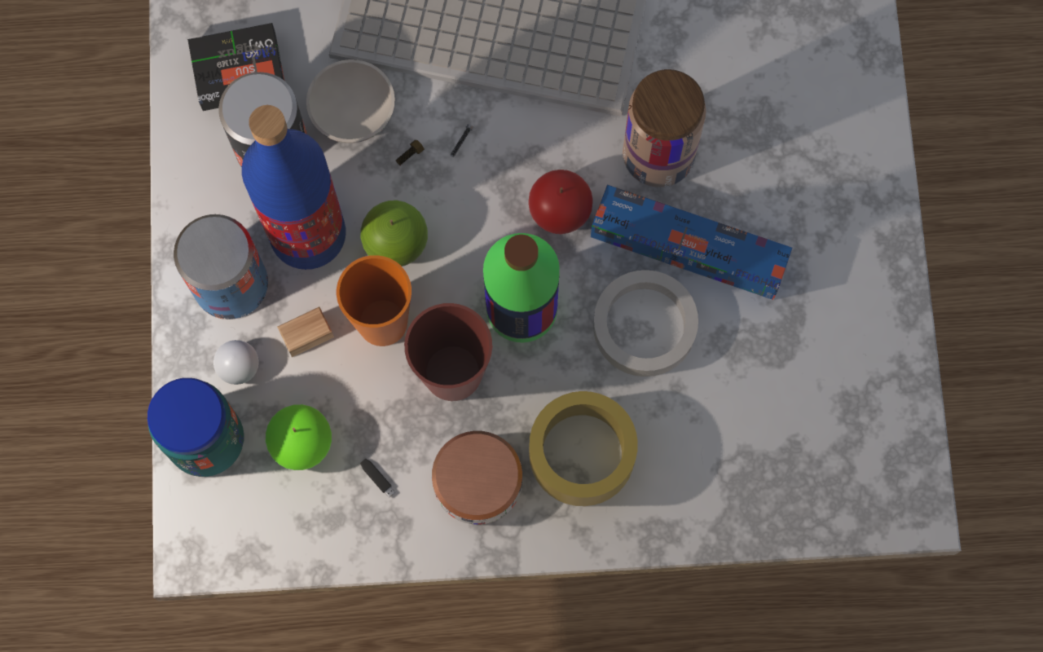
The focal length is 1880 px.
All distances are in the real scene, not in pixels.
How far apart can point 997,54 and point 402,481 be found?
1.291 m

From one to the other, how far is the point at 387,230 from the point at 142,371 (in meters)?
0.860

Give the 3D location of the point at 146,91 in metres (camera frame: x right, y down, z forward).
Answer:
(-0.529, -0.330, 2.654)

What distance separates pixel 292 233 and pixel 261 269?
7.4 centimetres

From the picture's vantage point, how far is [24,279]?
2583mm

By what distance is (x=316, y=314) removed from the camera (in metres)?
1.810

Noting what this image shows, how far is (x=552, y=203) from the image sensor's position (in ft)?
5.923

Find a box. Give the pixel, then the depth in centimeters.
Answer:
(231, 59), 187.6 centimeters

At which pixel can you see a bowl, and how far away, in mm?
[350, 101], 1889 mm

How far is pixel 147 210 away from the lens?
2608 millimetres

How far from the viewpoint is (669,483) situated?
179.1 centimetres

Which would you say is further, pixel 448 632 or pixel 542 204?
pixel 448 632

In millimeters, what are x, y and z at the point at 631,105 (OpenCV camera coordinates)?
(103, -206, 1758)

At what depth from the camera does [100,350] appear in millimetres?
2556

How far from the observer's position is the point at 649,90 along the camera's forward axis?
1.744 metres

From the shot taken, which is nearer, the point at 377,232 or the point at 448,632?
the point at 377,232

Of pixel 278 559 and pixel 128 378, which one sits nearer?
pixel 278 559

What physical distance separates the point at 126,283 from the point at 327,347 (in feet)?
2.744

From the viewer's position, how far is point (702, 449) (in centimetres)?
180.0
